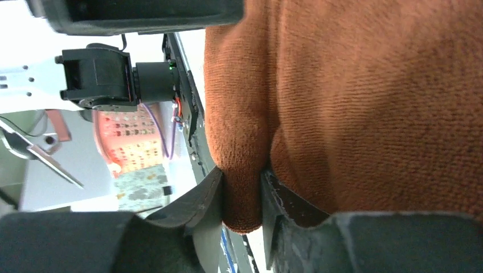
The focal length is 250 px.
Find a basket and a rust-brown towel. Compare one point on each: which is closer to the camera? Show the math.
Basket: pixel (126, 133), depth ≈ 68.9 cm
Rust-brown towel: pixel (344, 78), depth ≈ 9.2 cm
Depths: 9.2 < 68.9
Closer: rust-brown towel
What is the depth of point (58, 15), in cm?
10.1
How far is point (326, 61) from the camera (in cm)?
9.9
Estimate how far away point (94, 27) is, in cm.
10.5
